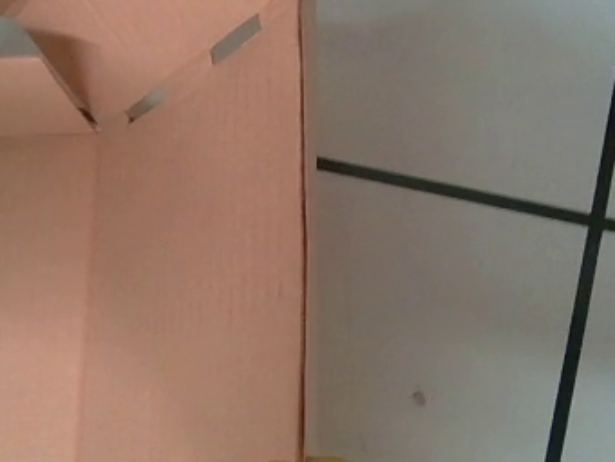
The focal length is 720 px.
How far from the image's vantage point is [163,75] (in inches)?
7.14

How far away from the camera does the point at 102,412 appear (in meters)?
0.18

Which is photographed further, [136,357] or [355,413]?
[355,413]

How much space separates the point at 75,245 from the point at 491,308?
0.12 meters

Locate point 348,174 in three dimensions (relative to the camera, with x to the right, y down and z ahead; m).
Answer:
(0.012, -0.016, 0.210)

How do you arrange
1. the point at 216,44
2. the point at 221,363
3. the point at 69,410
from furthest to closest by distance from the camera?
the point at 69,410 > the point at 216,44 > the point at 221,363

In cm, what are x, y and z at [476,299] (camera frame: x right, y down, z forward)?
(4.7, 1.9, 19.9)

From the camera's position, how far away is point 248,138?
149 mm

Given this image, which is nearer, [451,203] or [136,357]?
[136,357]

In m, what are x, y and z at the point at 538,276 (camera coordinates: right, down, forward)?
(0.064, 0.013, 0.199)

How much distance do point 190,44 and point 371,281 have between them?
0.268 ft

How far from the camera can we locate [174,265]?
16.4 cm

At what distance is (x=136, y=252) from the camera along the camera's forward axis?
0.18m

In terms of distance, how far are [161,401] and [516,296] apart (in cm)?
10.0

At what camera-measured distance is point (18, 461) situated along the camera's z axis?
0.19 metres

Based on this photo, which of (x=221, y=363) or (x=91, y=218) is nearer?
(x=221, y=363)

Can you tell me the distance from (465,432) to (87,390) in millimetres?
102

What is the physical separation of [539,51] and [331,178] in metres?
0.07

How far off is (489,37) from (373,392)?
4.31 inches

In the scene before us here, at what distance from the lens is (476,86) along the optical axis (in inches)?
8.33

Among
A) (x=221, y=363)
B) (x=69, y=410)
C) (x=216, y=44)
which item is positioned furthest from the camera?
(x=69, y=410)

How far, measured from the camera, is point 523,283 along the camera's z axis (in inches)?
7.83

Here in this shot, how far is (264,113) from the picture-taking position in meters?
0.15
